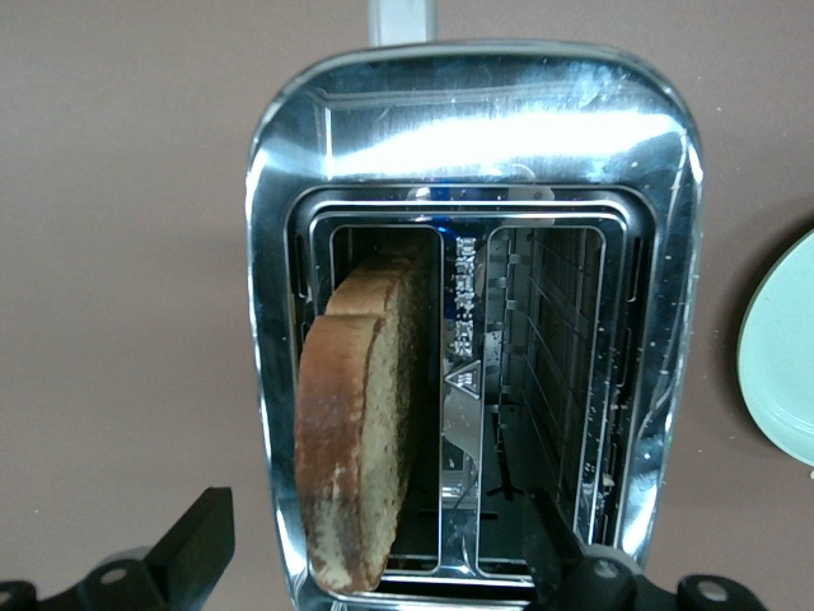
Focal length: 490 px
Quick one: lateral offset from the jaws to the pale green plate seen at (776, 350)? 26.4 centimetres to the right
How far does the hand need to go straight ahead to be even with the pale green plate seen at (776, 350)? Around 17.8 centimetres
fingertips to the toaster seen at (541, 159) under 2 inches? Nope
